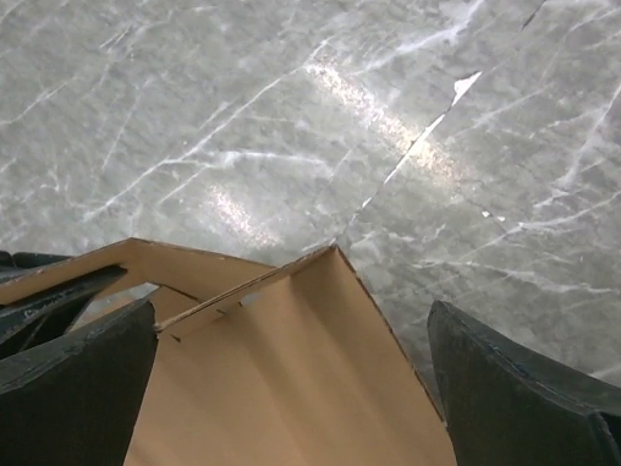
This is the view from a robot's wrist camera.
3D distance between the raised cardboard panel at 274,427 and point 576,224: 11 in
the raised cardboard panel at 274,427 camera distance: 15 in
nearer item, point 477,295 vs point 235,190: point 477,295
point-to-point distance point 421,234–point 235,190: 6 in
